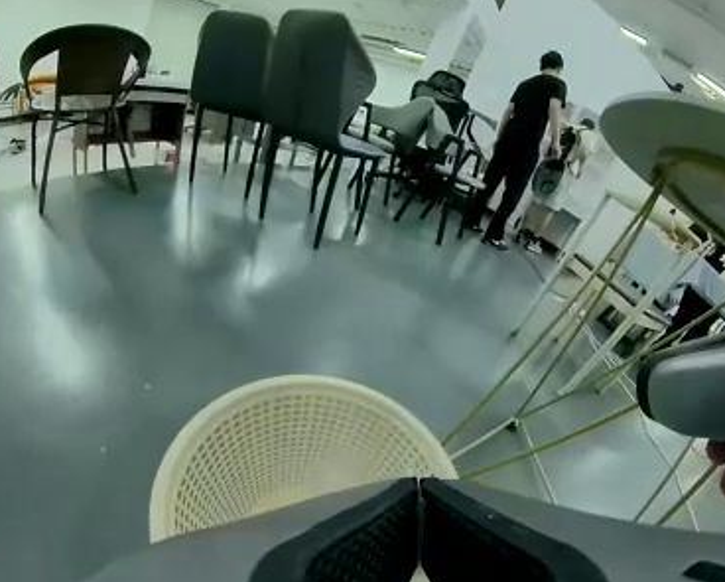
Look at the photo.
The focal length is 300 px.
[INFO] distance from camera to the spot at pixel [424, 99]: 170.7 cm
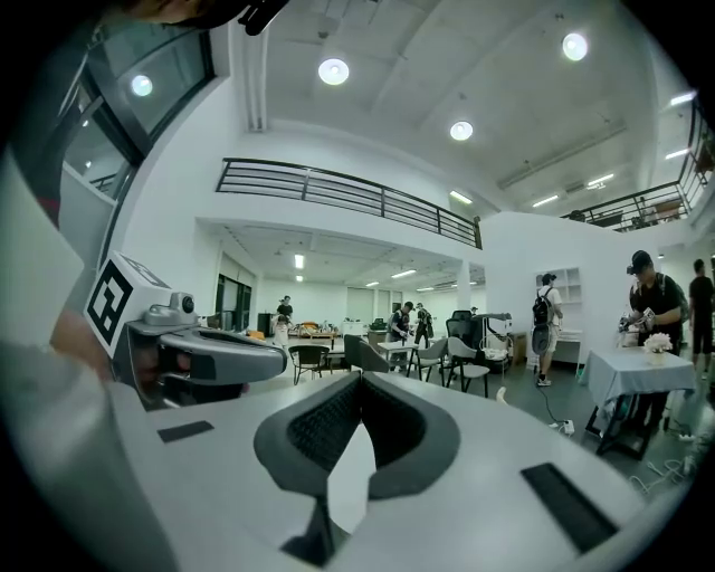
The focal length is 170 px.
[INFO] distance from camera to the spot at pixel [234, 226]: 295.3 cm
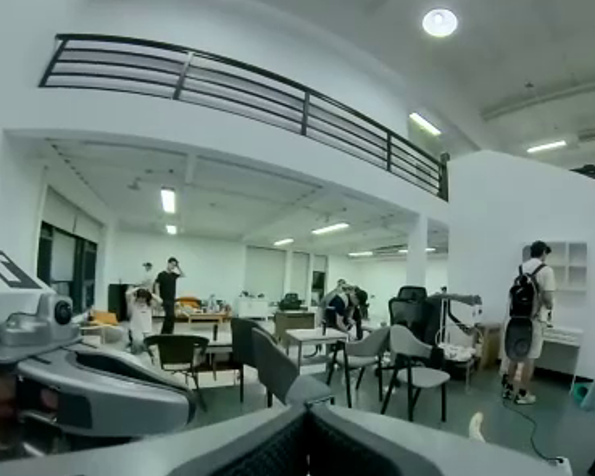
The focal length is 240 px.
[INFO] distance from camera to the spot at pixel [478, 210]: 379.6 cm
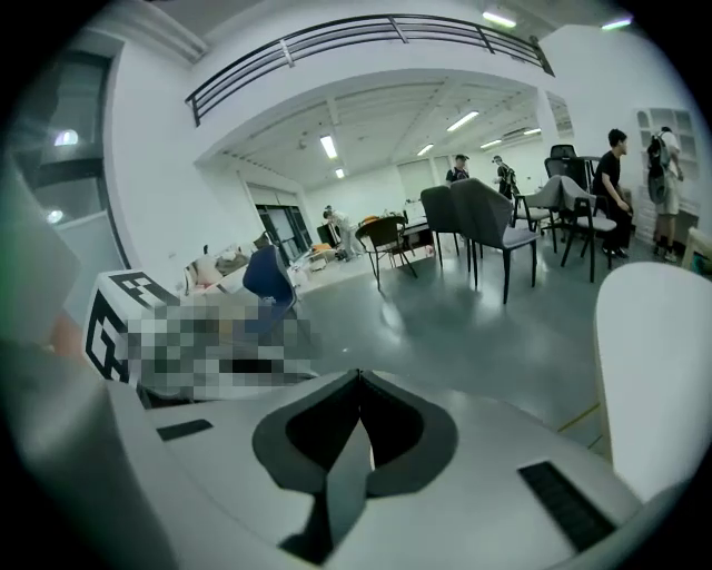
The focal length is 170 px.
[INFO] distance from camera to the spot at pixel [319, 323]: 164.0 cm
